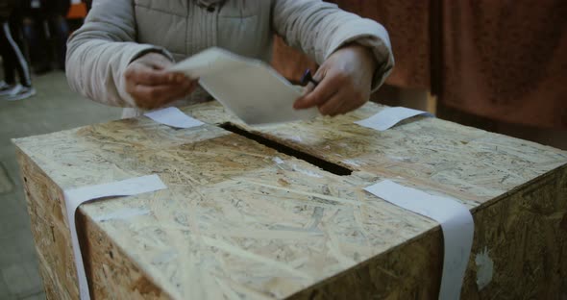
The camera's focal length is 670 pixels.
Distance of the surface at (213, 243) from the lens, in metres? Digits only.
0.694
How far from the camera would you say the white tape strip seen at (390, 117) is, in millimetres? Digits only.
1070
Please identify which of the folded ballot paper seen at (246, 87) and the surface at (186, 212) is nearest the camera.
surface at (186, 212)
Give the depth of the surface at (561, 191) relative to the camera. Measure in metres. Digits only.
0.877
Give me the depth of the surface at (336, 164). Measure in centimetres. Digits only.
90.1
